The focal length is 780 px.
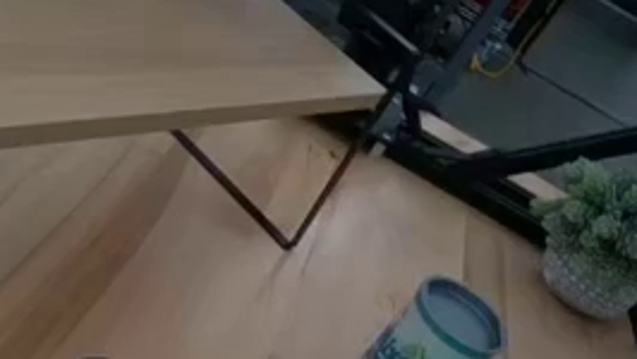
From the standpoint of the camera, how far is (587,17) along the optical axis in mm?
5577

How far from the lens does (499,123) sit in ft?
11.246

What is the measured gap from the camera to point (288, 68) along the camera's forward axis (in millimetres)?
486

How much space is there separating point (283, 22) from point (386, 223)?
0.241 m

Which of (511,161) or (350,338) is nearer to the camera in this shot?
(350,338)

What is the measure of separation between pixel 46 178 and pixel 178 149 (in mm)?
140

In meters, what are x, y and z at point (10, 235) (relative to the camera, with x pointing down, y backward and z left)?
(0.034, -0.463, 0.192)

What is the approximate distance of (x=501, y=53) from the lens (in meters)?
3.889

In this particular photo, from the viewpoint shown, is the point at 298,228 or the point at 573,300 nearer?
the point at 298,228

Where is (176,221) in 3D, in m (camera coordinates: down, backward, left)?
(0.031, -0.562, 0.105)

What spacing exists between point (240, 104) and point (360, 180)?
356 mm

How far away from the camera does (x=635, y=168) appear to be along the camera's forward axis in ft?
2.435

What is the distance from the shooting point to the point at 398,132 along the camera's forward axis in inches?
33.01

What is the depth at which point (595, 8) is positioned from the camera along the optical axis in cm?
565.6

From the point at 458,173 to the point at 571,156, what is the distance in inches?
4.23

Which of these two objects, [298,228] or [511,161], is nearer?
[298,228]

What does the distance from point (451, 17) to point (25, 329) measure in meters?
3.297

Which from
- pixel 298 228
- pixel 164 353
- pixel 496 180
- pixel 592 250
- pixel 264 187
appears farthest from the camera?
pixel 496 180

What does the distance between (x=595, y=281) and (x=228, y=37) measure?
1.396ft

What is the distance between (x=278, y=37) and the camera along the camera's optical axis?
0.519m

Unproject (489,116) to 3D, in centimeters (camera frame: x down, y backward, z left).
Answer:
(-25.9, -345.6, -71.2)

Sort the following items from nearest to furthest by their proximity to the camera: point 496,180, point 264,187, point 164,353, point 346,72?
point 164,353
point 346,72
point 264,187
point 496,180

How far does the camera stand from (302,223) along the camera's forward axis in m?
0.603
